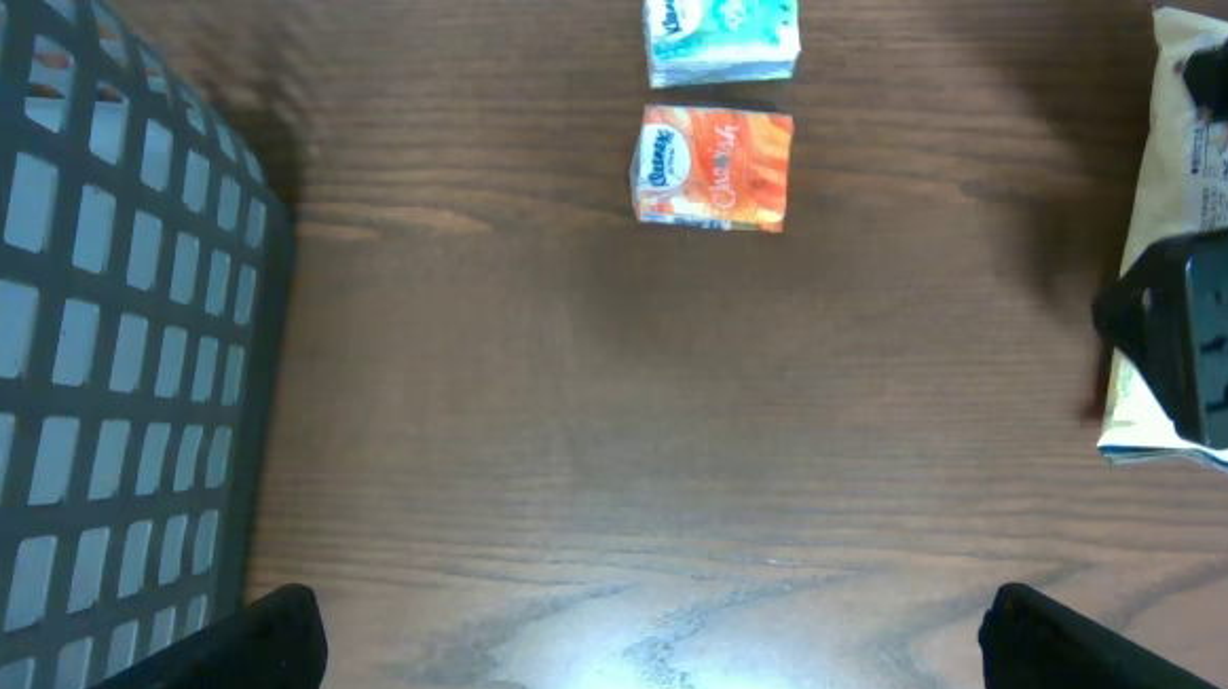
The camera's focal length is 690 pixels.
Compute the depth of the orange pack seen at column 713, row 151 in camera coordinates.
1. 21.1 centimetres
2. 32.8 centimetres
2
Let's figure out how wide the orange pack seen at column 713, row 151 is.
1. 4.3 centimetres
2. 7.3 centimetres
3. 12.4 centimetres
2
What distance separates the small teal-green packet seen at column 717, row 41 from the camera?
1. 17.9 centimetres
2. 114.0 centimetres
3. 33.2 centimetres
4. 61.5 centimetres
3
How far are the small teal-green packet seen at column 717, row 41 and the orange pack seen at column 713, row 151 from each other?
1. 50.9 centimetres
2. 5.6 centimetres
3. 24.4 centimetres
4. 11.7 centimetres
2
